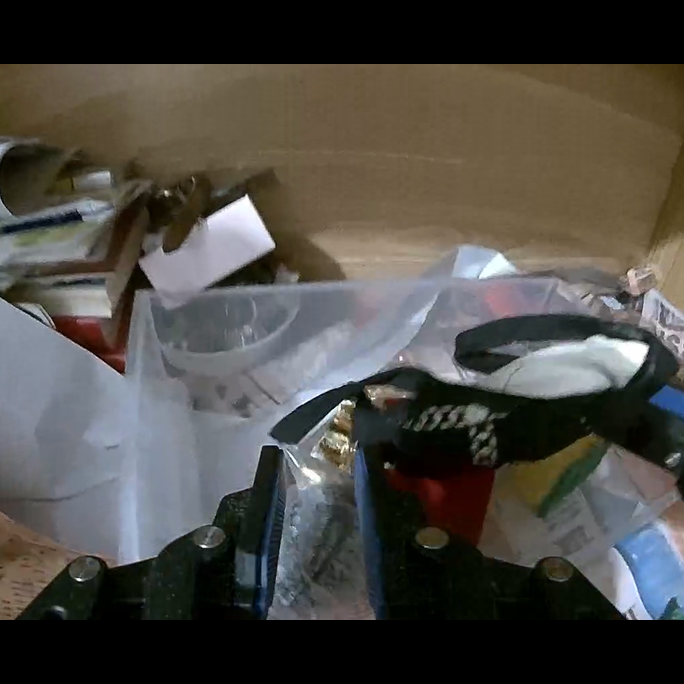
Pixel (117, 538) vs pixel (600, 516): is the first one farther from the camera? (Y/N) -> N
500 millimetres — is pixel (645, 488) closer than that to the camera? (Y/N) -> Y
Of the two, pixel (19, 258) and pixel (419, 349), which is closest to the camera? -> Pixel (19, 258)
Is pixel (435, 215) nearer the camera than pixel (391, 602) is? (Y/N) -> N
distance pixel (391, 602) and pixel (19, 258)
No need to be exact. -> 182 millimetres
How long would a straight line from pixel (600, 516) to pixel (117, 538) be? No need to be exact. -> 260 millimetres
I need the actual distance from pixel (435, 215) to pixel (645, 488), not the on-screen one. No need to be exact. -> 257 millimetres
